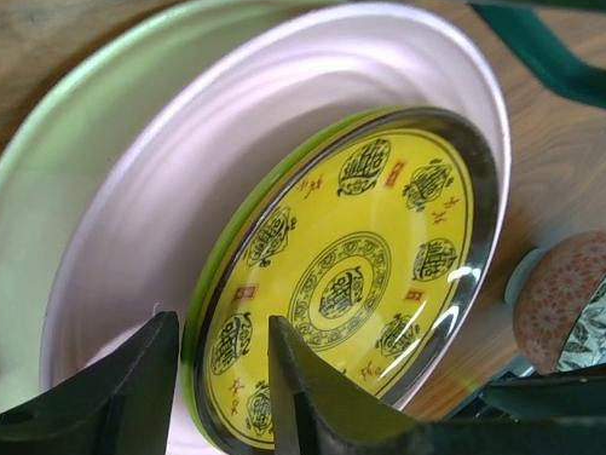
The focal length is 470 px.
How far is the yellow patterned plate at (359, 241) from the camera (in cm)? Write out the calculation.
Physical size ≈ 14.1 cm
Opposite edges: (213, 442), (466, 121)
Size in the image = √((466 − 213)² + (442 − 121)²) = 409 px
Depth = focal length × physical size / size in the image = 470 × 14.1 / 409 = 16.2 cm
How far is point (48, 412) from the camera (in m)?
0.07
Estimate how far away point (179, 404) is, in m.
0.17
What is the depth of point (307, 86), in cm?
14.5
